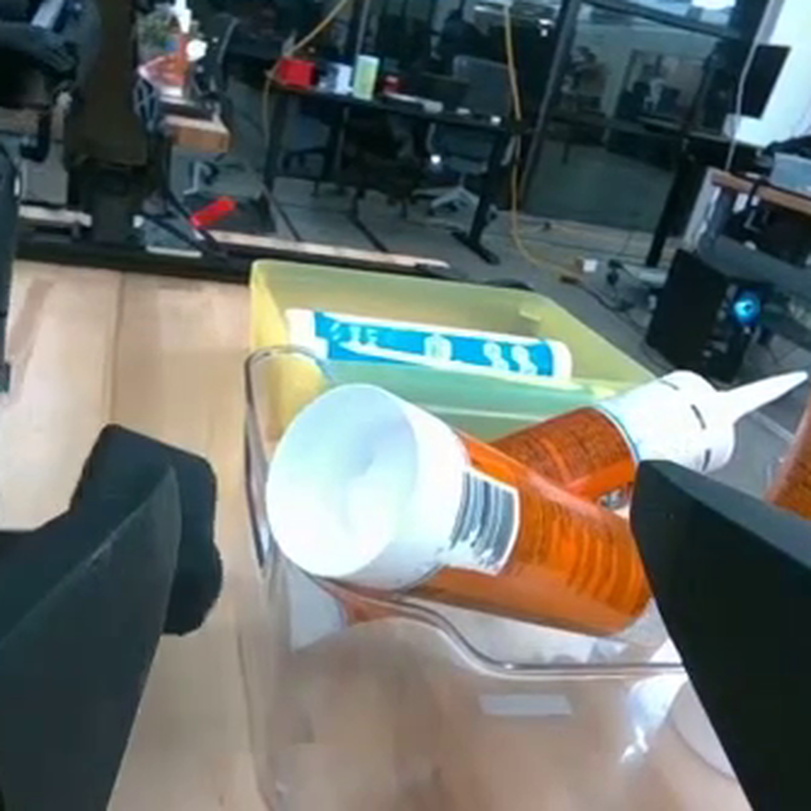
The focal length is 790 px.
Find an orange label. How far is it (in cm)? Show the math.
Location: (565, 582)
Endpoints: (524, 618), (563, 491)
Size in pixels = √((563 − 524)² + (618 − 491)²) = 133 px
True size ≈ 3.9 cm
Distance from the camera = focal length × true size / size in pixels = 790 × 3.9 / 133 = 23.2 cm
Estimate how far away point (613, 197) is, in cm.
502.3
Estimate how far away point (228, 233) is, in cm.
82.5
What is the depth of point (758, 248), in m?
3.544
